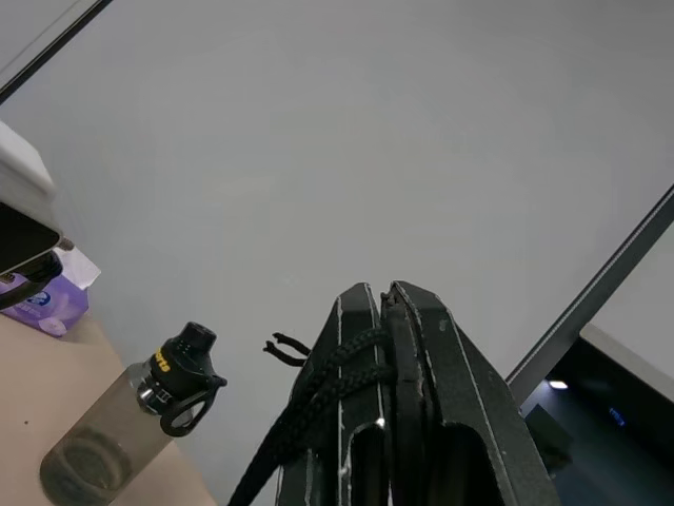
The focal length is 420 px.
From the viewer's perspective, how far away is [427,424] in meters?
0.06

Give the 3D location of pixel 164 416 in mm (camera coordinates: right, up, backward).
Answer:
(-132, -130, -331)

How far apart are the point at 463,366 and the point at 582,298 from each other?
2.550 ft

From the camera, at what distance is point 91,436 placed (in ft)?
1.11

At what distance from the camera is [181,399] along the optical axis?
0.33 m

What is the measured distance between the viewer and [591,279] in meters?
0.74

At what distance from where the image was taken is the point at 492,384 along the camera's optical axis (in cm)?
6.4

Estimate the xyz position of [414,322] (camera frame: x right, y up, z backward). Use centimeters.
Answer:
(1.5, -1.2, -7.6)

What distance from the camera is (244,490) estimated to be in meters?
0.08

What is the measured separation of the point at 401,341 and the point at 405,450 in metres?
0.02

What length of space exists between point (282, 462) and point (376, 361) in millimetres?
20

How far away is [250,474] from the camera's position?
0.234 ft

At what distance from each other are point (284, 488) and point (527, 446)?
0.03 meters

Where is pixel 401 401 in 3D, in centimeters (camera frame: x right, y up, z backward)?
(1.1, -2.2, -6.2)

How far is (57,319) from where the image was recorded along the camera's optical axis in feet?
1.71

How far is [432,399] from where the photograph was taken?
62 millimetres

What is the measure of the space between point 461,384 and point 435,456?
0.037 ft
